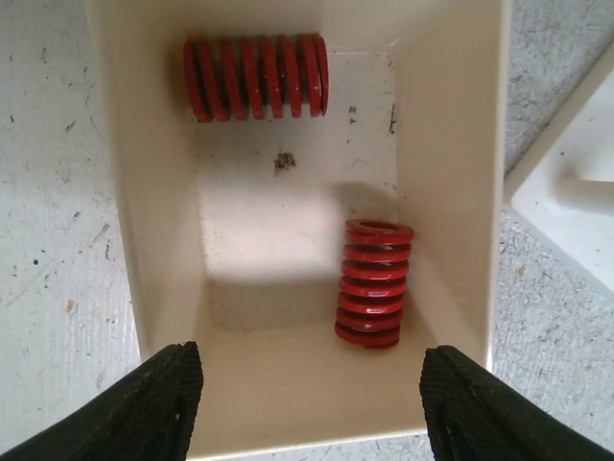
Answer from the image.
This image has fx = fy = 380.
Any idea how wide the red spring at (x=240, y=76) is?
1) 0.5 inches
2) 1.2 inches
2
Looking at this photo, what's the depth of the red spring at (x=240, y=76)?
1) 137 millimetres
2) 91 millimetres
1
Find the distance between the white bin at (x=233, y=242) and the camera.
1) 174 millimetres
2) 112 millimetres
1
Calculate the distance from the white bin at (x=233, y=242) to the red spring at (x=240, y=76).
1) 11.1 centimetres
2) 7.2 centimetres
2
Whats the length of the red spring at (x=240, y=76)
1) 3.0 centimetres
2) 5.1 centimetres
2
